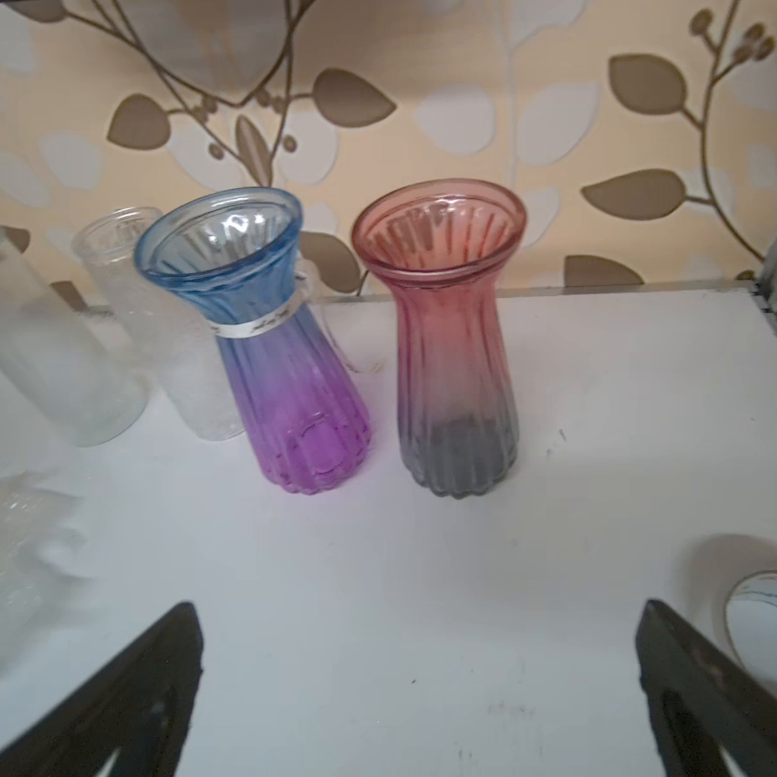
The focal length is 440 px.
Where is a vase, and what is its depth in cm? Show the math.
Pixel: (438, 236)
Edge pixels: (429, 488), (440, 180)
Size in pixels = sqrt((440 - 429)**2 + (488 - 180)**2) = 308 px
Actual size ~ 21.3 cm
Depth = focal length * actual size / size in pixels = 440 * 21.3 / 308 = 30.4 cm
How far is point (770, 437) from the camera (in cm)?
36.6
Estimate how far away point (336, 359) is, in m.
0.348
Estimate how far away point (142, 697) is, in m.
0.078
